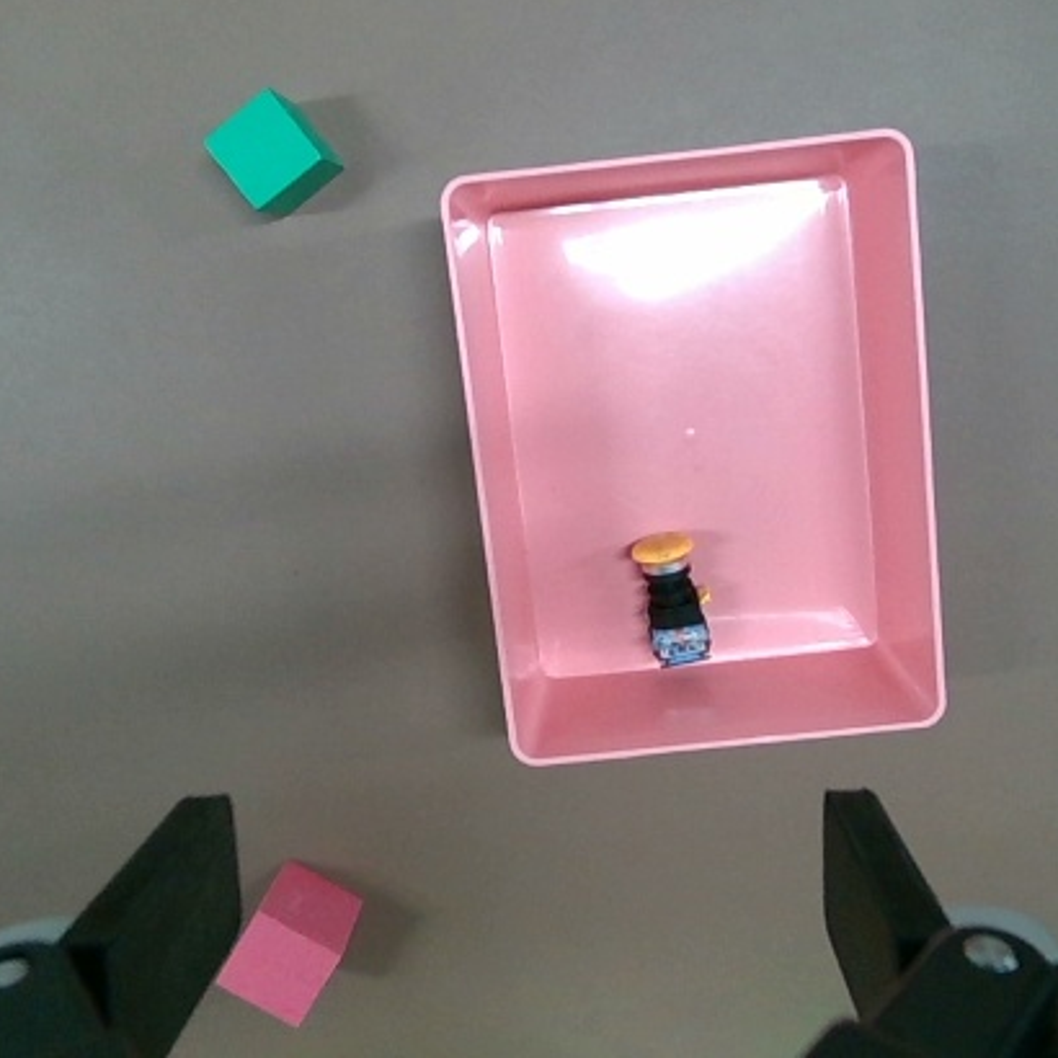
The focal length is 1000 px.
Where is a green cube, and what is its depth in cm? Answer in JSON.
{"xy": [274, 156], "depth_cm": 55.9}
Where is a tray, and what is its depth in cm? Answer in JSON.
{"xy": [901, 416], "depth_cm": 55.9}
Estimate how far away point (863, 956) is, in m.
0.13
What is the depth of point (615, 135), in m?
0.60
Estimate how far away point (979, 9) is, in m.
0.58
